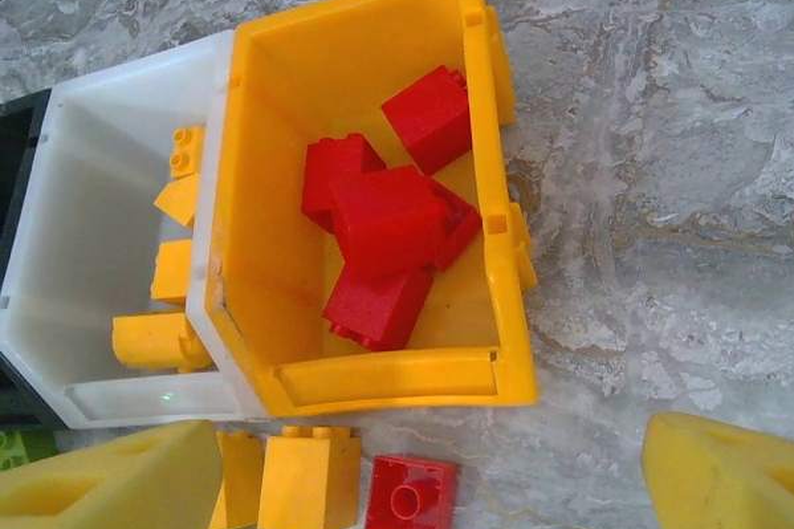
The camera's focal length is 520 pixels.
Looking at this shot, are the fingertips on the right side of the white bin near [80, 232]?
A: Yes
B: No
A

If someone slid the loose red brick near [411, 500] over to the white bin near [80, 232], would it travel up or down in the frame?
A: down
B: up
B

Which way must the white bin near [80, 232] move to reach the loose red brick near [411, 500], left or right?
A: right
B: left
A

